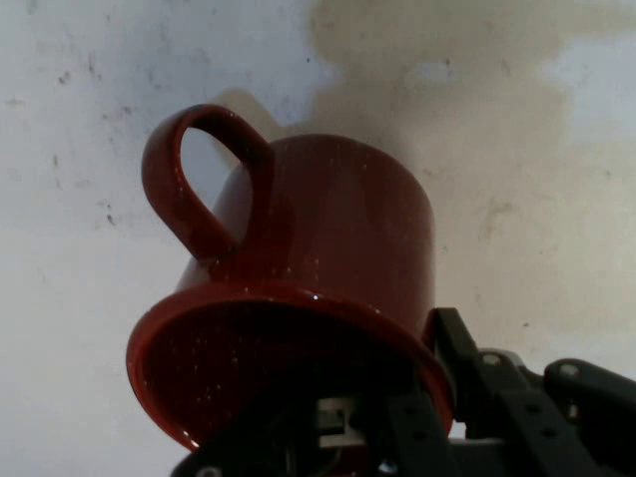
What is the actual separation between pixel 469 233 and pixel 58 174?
0.674ft

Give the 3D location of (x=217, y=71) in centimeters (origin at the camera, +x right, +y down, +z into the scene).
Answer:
(-4.5, -7.4, 26.8)

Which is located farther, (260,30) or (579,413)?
(260,30)

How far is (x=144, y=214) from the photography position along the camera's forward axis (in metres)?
0.310

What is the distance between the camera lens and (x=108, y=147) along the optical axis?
0.296 meters

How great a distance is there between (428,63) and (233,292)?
0.156 metres

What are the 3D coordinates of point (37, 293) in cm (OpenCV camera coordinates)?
(-16.0, 3.2, 34.8)

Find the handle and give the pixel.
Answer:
(188, 188)

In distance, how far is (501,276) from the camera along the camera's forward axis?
11.17 inches

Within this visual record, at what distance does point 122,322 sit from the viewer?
0.345 meters

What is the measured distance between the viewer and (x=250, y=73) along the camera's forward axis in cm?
26.5

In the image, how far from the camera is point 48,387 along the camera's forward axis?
0.381m

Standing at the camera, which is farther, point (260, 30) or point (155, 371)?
point (260, 30)

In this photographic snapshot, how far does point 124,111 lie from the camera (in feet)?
0.938

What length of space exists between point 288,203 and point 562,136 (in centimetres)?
14.4

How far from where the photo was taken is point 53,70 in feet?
0.929

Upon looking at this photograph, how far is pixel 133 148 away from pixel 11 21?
0.076 metres

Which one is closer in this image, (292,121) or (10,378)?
(292,121)
